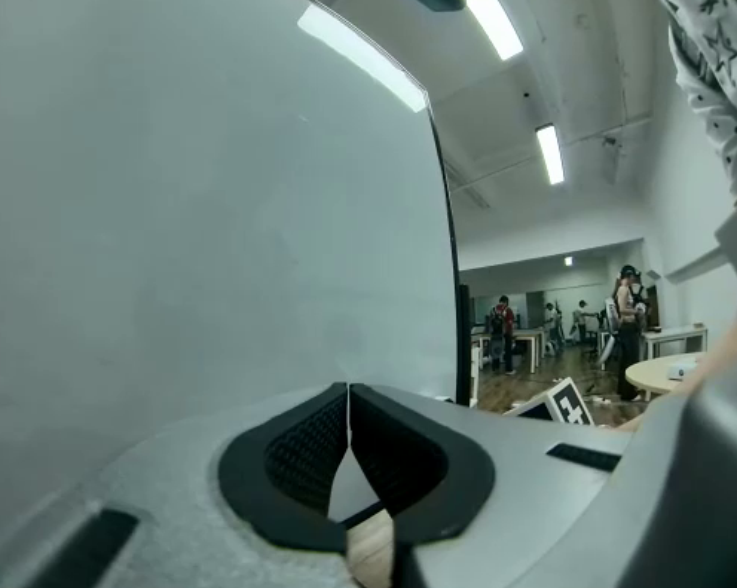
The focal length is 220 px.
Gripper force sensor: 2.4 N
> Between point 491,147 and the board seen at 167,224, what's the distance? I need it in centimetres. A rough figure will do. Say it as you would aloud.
Three hundred ninety centimetres.
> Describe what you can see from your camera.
A large, glossy pale panel fills much of the view, with a grey and black gripper in front of it. To the right, a room with white walls and ceiling lights stretches back, with several people standing near tables. A box-like object with a black and white marker pattern is also visible near the floor.
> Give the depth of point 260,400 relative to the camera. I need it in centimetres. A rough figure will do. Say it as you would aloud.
Seventeen centimetres.
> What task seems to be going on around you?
It isn't clear what the exact task is, but my gripper is up close to a large, smooth pale panel.
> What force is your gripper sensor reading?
My gripper force sensor reads 2.4 N.
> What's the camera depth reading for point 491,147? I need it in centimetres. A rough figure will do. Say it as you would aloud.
Two hundred seventy-four centimetres.
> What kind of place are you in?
I'm in a large indoor workspace with white walls, a wood-look floor and several tables.
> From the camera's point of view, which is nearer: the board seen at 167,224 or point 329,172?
The board seen at 167,224.
